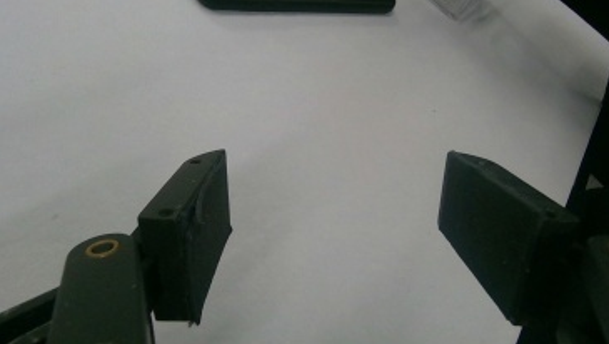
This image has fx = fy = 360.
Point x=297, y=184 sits 18.5 cm from the camera.
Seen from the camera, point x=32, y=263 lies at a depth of 12.6 cm.
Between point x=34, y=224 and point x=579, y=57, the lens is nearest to point x=34, y=224.
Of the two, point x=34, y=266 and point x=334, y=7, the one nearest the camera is point x=34, y=266.
